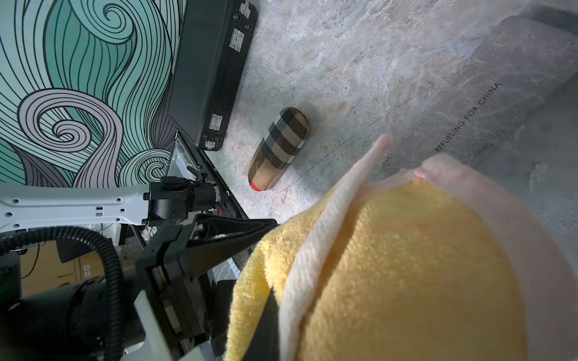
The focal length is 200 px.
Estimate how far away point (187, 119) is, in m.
0.494
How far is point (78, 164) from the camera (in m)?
0.583
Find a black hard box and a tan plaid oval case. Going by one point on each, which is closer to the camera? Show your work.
Black hard box: pixel (219, 23), depth ≈ 40.1 cm
Tan plaid oval case: pixel (275, 152), depth ≈ 34.4 cm
Compare the depths: 34.4 < 40.1
Closer to the camera: tan plaid oval case
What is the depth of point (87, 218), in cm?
35.3
